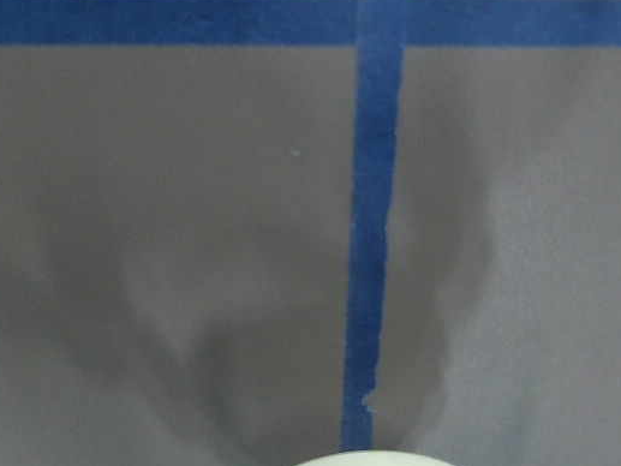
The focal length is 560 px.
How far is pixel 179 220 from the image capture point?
0.459ft

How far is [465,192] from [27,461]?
15.7 centimetres

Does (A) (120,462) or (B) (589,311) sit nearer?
(B) (589,311)

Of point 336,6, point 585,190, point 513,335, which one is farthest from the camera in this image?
point 513,335

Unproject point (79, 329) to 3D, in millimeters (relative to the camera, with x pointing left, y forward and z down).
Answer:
(63, 154, 26)

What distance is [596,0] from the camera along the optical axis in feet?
0.385

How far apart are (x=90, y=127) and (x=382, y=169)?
0.223ft

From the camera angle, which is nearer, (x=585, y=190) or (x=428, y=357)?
(x=585, y=190)

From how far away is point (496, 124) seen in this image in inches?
5.10

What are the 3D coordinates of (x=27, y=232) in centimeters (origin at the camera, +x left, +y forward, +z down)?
(7.0, 14.0, 0.0)

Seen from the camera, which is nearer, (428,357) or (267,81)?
(267,81)

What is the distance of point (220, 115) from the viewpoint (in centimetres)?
12.8

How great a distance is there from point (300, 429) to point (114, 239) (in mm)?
82

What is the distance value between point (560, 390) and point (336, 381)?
0.069 metres

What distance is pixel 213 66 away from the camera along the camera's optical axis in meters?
0.122

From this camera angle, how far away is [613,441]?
0.585 feet

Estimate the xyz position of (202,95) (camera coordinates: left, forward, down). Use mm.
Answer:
(24, 126, -31)

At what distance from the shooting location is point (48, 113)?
12.7cm

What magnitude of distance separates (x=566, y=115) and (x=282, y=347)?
0.313ft

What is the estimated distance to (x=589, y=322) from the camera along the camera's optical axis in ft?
0.514

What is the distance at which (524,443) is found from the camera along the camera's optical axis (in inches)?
7.01

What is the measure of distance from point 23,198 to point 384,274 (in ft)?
0.301

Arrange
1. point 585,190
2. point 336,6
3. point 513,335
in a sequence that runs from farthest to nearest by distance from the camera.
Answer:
1. point 513,335
2. point 585,190
3. point 336,6
